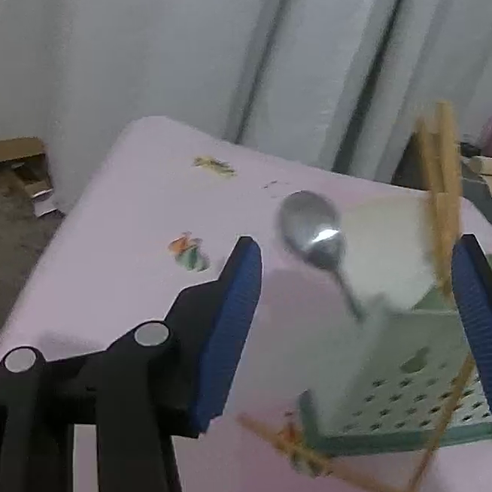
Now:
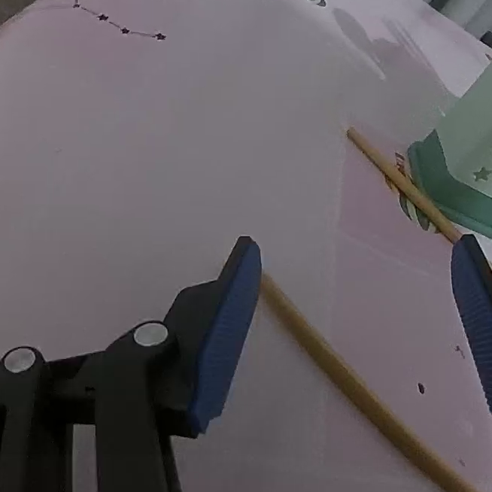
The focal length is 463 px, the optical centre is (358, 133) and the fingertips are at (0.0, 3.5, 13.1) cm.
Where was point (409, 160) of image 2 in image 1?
[299, 411]
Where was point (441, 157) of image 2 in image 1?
[317, 414]
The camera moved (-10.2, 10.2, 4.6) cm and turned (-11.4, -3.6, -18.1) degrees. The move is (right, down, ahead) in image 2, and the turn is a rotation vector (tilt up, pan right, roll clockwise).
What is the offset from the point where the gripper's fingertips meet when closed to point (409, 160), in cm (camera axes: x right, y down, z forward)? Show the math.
Match in image 1: (299, 411)
Lens distortion: too large to triangulate
Estimated depth ≈ 26.7 cm
Right of the camera = (x - centre x) · depth / focal length = (409 - 358) · 26.7 / 463 = 2.9 cm
Down from the camera = (y - centre y) · depth / focal length = (160 - 133) · 26.7 / 463 = 1.6 cm
From the fingertips = (right, down, depth) - fingertips = (2.9, 1.6, 26.7) - (0.0, 3.5, 13.1) = (2.9, -1.9, 13.6) cm
Between the fingers? no
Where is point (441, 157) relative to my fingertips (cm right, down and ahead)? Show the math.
Match in image 1: (317, 414)
Lens distortion: too large to triangulate
Estimated depth ≈ 24.7 cm
Right of the camera = (x - centre x) · depth / focal length = (441 - 358) · 24.7 / 463 = 4.4 cm
Down from the camera = (y - centre y) · depth / focal length = (157 - 133) · 24.7 / 463 = 1.3 cm
From the fingertips = (right, down, depth) - fingertips = (4.4, 1.3, 24.7) - (0.0, 3.5, 13.1) = (4.4, -2.2, 11.6) cm
Between the fingers? no
